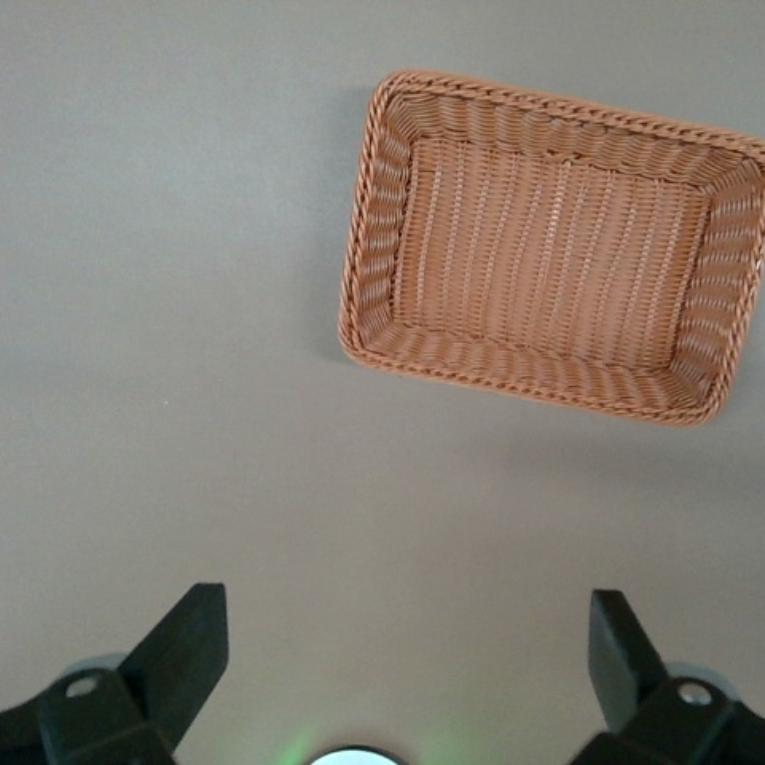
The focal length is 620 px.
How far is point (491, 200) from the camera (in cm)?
56.3
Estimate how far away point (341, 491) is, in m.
0.628
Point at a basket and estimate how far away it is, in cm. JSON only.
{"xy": [561, 251], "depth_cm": 57.2}
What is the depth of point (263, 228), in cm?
57.6
